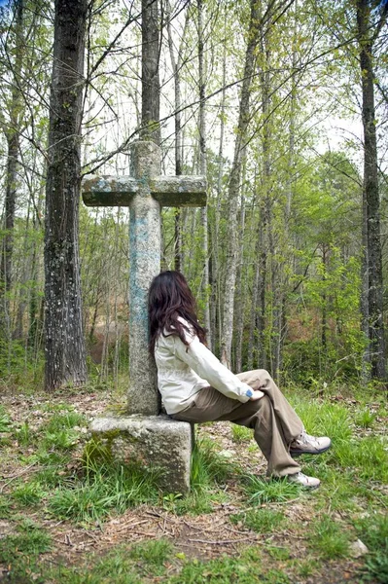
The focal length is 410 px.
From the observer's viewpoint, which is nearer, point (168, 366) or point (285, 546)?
point (285, 546)

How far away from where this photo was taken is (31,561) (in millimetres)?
2109

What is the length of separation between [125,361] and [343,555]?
15.0 m

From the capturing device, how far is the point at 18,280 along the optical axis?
14.4 m

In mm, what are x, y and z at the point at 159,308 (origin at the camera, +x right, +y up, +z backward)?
(-249, -117, -2973)

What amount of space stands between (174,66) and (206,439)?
6990mm

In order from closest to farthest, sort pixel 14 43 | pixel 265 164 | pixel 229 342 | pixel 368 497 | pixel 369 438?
1. pixel 368 497
2. pixel 369 438
3. pixel 14 43
4. pixel 229 342
5. pixel 265 164

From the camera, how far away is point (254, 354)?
1750 centimetres

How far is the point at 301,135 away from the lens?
38.9ft

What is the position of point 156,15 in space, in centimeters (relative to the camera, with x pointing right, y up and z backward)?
(-59, 432, -636)

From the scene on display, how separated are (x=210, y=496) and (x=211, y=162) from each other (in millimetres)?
13021

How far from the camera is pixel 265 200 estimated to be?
38.7 feet

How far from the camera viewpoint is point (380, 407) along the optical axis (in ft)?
16.3

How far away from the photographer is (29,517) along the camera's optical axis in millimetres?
2584

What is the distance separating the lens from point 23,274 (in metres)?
13.9

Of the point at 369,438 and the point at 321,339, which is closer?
the point at 369,438

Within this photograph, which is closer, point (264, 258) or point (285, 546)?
point (285, 546)

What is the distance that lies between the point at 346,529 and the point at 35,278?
1380 cm

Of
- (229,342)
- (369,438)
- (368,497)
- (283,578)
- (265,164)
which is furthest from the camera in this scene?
(265,164)

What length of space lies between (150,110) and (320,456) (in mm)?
5641

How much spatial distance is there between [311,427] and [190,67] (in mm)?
7434

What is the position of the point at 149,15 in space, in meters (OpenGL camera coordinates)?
(-0.73, 4.49, -6.61)

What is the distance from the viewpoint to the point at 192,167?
523 inches
